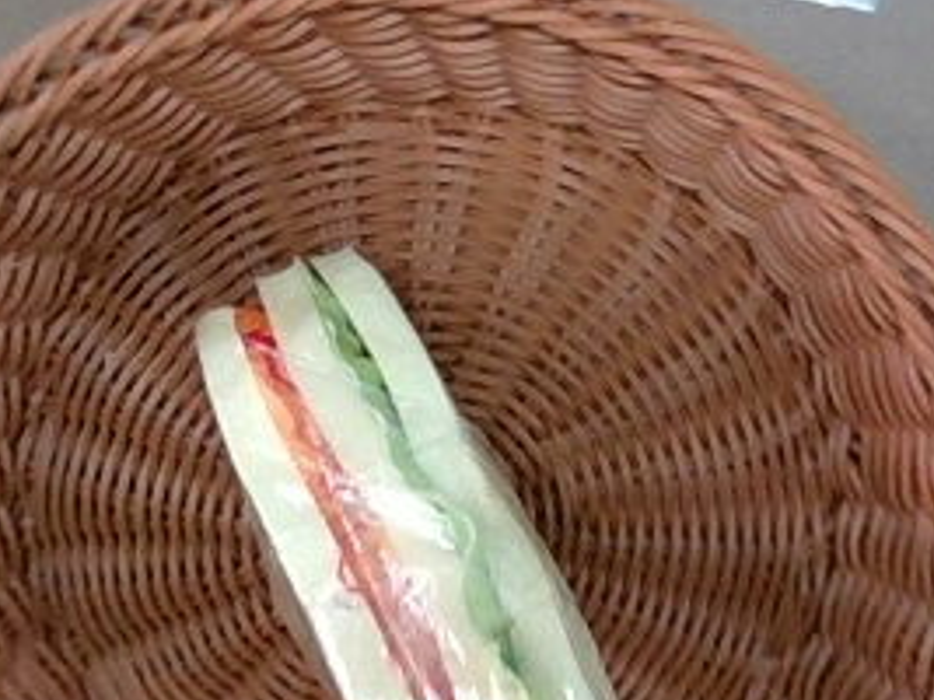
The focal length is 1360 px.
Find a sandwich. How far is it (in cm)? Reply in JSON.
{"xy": [411, 579], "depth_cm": 28.0}
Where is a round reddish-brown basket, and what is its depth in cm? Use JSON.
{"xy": [12, 232], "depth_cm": 32.3}
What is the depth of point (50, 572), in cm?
36.9
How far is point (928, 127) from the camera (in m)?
0.356
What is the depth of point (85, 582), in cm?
36.8
